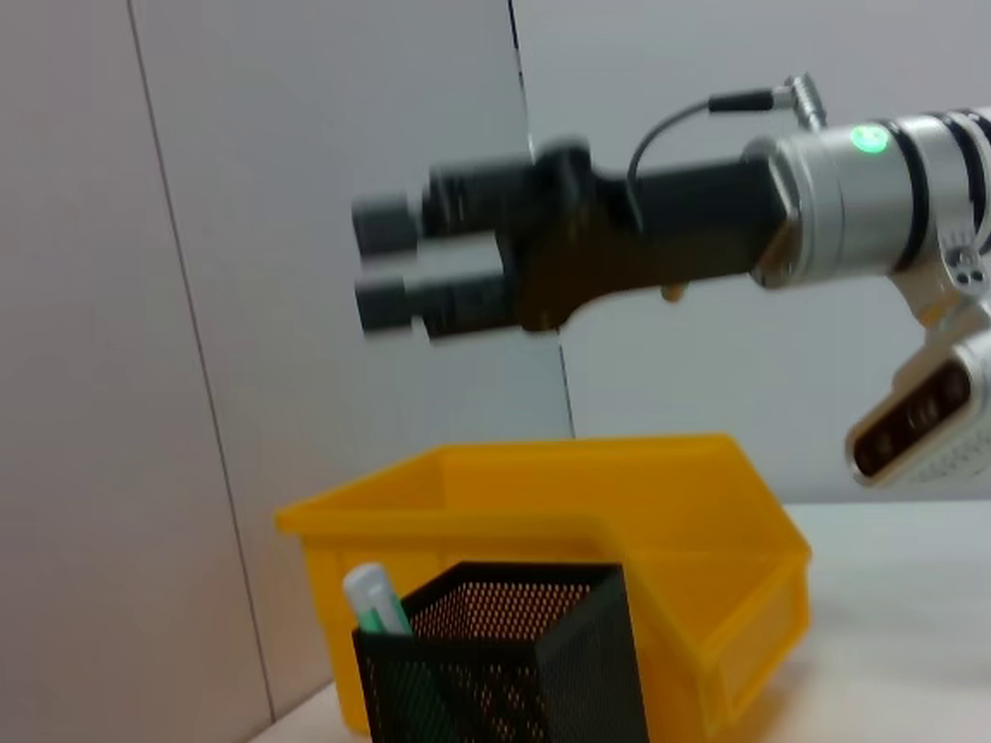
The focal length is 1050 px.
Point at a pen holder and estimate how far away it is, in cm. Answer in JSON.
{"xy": [507, 711], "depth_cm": 33.3}
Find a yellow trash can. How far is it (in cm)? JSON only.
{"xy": [679, 509], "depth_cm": 54.0}
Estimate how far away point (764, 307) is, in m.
0.830
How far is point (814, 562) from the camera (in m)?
0.684
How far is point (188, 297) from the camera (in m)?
0.540
